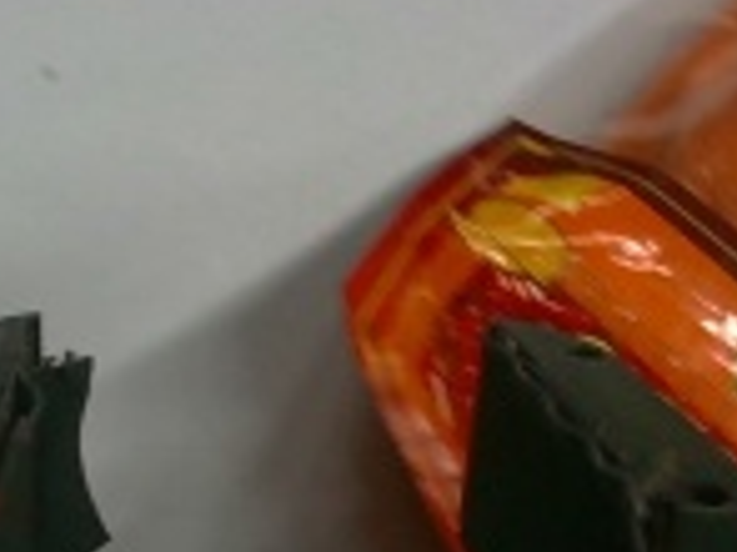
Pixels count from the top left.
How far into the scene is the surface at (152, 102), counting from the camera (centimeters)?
about 17.5 cm

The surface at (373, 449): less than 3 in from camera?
no

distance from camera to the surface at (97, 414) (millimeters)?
about 142 mm

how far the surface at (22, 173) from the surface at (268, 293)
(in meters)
about 0.041 m

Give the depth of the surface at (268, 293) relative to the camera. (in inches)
about 6.5 in

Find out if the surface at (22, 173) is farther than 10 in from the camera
no

